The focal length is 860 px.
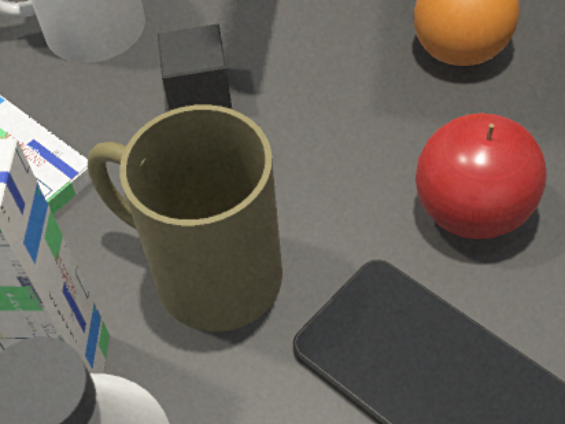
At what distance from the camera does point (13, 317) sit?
0.367m

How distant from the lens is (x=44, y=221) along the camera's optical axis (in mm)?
359

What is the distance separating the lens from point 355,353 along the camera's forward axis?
442 mm

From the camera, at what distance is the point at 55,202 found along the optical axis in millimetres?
509

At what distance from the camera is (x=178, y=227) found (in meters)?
0.381

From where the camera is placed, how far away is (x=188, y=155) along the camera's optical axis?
1.460ft

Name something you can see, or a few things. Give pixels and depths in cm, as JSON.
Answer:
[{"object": "phone", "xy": [462, 399], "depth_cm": 42.4}, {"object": "cube", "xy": [194, 67], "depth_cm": 52.3}]

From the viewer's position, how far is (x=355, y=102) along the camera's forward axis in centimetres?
55.3

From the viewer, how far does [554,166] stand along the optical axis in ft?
1.690

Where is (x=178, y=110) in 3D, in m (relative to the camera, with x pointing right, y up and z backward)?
(-0.051, 0.049, -0.419)
